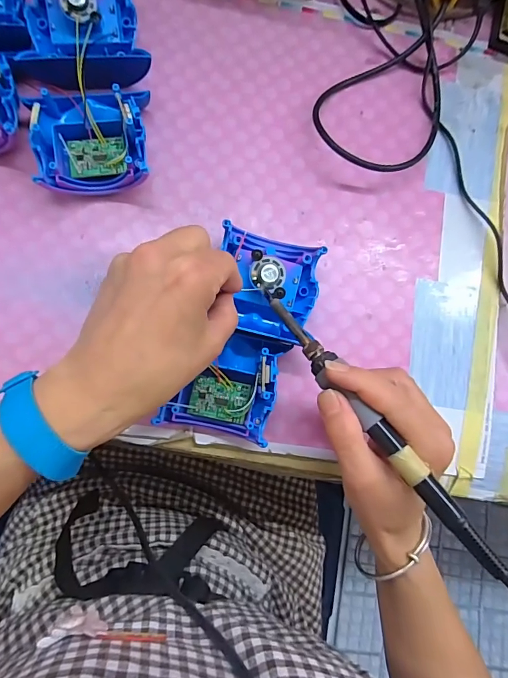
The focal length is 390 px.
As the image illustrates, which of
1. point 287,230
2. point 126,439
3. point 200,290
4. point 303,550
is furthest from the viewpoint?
point 303,550

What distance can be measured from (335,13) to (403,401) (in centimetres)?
36.9

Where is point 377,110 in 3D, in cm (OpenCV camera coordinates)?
(11.2, -20.8, 36.5)

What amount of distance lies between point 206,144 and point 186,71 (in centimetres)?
6.9

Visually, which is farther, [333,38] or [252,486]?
[252,486]

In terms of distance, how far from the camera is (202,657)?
0.207 m

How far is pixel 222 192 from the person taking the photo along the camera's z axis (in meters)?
0.338

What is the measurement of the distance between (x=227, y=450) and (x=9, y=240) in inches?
9.41

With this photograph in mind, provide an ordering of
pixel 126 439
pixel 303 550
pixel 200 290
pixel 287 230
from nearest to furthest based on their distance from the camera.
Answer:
pixel 200 290 < pixel 126 439 < pixel 287 230 < pixel 303 550

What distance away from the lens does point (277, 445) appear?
0.315 metres

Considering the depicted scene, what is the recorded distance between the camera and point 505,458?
1.107ft

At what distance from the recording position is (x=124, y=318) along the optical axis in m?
0.192

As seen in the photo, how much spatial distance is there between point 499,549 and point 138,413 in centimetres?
91.7

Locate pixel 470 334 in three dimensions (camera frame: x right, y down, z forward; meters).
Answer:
(0.188, -0.004, 0.344)

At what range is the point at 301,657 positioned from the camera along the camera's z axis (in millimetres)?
214

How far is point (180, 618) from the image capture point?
9.56 inches

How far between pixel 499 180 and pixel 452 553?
72.6 centimetres

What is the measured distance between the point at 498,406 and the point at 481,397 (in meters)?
0.018

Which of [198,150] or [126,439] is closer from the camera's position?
[126,439]

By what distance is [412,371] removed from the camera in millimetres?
336

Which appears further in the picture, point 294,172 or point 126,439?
point 294,172

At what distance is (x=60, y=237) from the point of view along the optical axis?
1.035ft

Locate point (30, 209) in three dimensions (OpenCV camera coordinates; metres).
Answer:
(-0.180, -0.104, 0.317)
